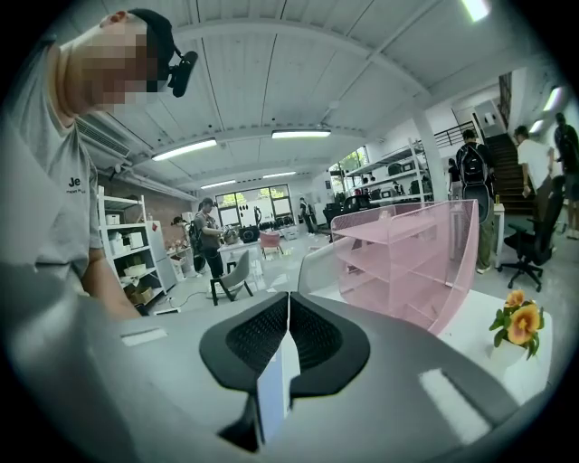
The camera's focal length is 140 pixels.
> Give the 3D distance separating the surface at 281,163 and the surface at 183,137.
~9.7 feet
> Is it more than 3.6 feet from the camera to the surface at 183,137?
yes
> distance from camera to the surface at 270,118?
~6.9 feet
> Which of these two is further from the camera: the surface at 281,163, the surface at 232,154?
the surface at 281,163
